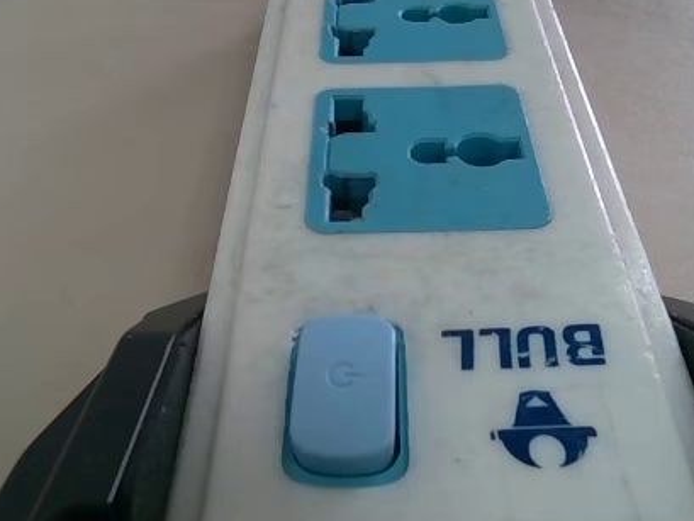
What's the distance from my viewpoint to the blue switch at (345, 399)? -> It's roughly 6.8 centimetres from the lens.
Jaw opening for the blue switch at (345, 399)? -> 1.2 centimetres wide.
Work out how long the blue switch at (345, 399) is. -> around 1.8 centimetres
